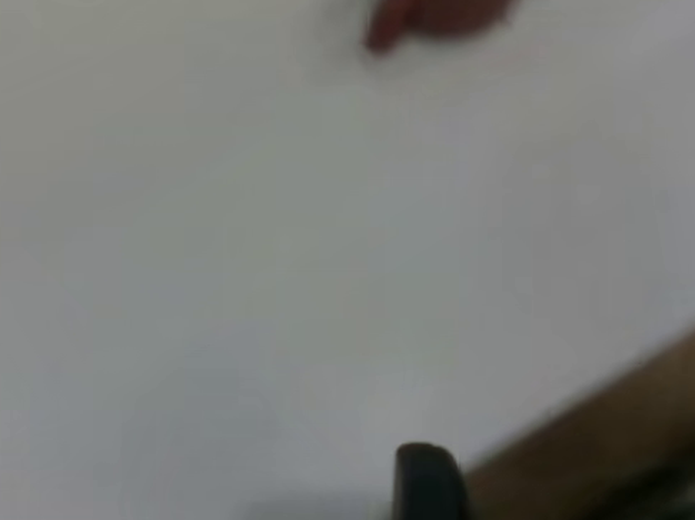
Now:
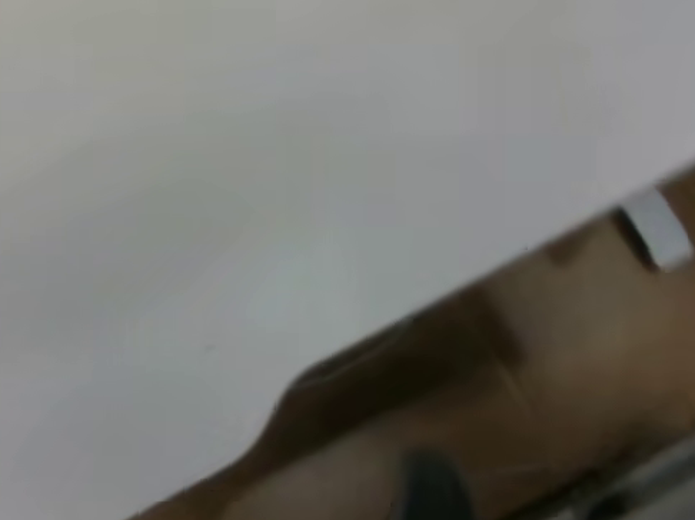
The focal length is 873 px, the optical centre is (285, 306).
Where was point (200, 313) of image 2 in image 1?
[313, 480]
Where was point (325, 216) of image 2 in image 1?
[407, 388]
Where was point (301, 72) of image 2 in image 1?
[375, 265]
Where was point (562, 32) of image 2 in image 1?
[596, 205]
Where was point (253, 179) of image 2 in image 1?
[345, 362]
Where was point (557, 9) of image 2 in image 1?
[590, 185]
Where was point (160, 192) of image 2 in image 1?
[270, 380]
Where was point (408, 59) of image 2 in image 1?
[464, 244]
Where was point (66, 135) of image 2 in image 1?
[190, 339]
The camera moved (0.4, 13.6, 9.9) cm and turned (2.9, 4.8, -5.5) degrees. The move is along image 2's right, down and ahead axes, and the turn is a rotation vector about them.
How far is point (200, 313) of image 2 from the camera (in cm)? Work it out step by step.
Match in image 1: (313, 480)
Lens distortion: small
Without the rotation = (313, 480) rotated by (-2.9, -4.8, 5.5) degrees = (221, 525)
Parallax in y = 525 - 313 = 212 px
Pixels from centre = 525 - 306 = 219 px
Depth = (focal length × move down - pixels from centre × move ahead) / parallax = (873 × 13.6 - 219 × 9.9) / 212 = (11872.8 - 2168.1) / 212 = 9704.7 / 212 = 45.8 cm
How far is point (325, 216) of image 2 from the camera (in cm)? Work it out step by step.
Match in image 1: (407, 388)
Lens distortion: small
Without the rotation = (407, 388) rotated by (-2.9, -4.8, 5.5) degrees = (323, 440)
Parallax in y = 440 - 216 = 224 px
Pixels from centre = 440 - 306 = 134 px
Depth = (focal length × move down - pixels from centre × move ahead) / parallax = (873 × 13.6 - 134 × 9.9) / 224 = (11872.8 - 1326.6) / 224 = 10546.2 / 224 = 47.1 cm
